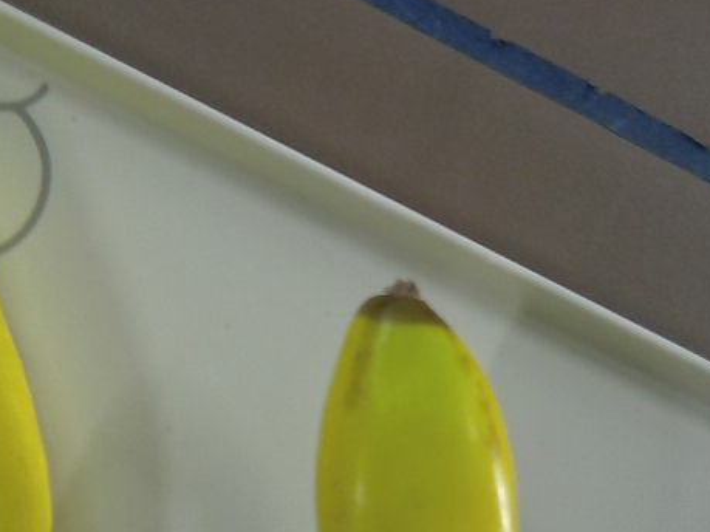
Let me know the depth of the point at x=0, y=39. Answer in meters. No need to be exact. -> approx. 0.19 m
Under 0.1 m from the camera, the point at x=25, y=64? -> nope
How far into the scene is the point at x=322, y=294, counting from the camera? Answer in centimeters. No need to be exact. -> approx. 19 cm
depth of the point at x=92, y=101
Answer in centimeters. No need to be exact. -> approx. 19 cm
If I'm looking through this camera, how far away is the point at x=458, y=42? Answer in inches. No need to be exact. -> approx. 8 in
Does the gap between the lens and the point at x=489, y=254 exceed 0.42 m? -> nope
